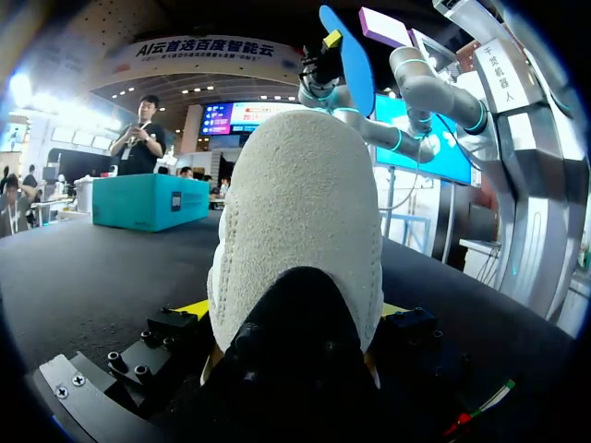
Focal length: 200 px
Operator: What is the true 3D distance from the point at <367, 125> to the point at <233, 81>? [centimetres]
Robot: roughly 681.9 centimetres
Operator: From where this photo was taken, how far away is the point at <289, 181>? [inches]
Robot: The point at <289, 181> sits about 2.9 inches away.
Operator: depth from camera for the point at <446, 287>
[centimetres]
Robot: Close to 20.6 centimetres.
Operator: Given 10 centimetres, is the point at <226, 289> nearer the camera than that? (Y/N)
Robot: Y
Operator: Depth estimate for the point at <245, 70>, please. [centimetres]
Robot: Close to 434.2 centimetres.
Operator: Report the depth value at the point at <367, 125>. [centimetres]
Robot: Roughly 50.7 centimetres.
